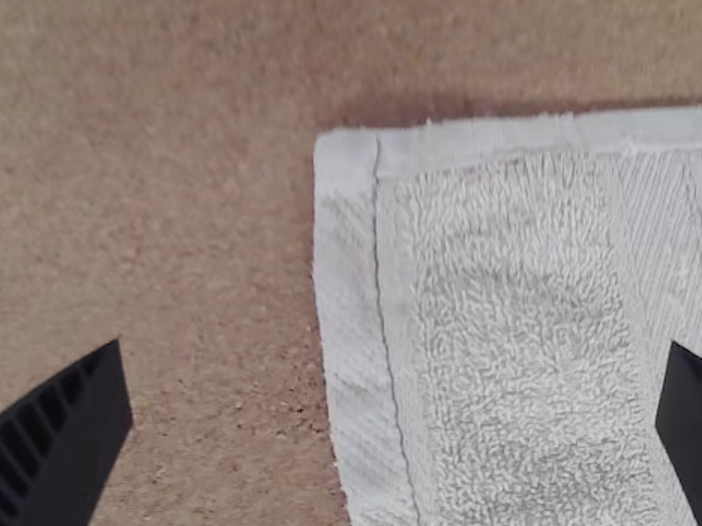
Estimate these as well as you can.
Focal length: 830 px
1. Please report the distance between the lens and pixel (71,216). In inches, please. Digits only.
6.9
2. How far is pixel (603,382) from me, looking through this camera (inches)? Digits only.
6.5
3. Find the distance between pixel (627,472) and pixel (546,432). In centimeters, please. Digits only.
2.0
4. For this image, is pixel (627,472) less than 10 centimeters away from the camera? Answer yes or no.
no
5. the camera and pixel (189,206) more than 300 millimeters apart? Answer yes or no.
no
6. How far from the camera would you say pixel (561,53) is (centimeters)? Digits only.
17.5
